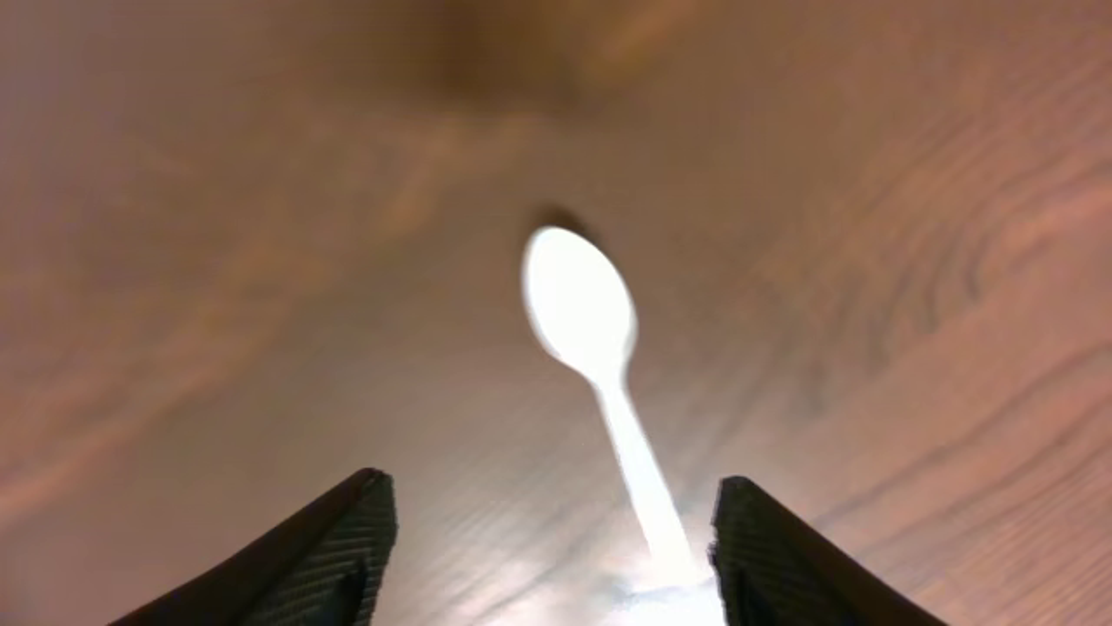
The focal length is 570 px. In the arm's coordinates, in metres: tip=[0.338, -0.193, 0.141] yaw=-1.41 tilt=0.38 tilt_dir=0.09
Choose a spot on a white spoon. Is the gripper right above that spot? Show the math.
White spoon: pixel (577, 294)
Where the gripper would land: (542, 375)
Gap right in the picture: about 0.015 m
Gap up in the picture: about 0.035 m
Picture right, in the arm's axes = (cos(yaw), sin(yaw)) = (cos(-1.41), sin(-1.41)) = (0.160, -0.987)
Picture up, in the arm's axes = (-sin(yaw), cos(yaw)) = (0.987, 0.160)
Move = gap right * picture right + gap up * picture up = 0.015 * (0.160, -0.987) + 0.035 * (0.987, 0.160) = (0.037, -0.009) m
Target = tip + move = (0.338, -0.193) + (0.037, -0.009) = (0.375, -0.202) m
Distance to move = sqrt(0.037^2 + (-0.009)^2) = 0.038 m
Lined up (within 0.02 m)? 0.038 >= 0.02, so no
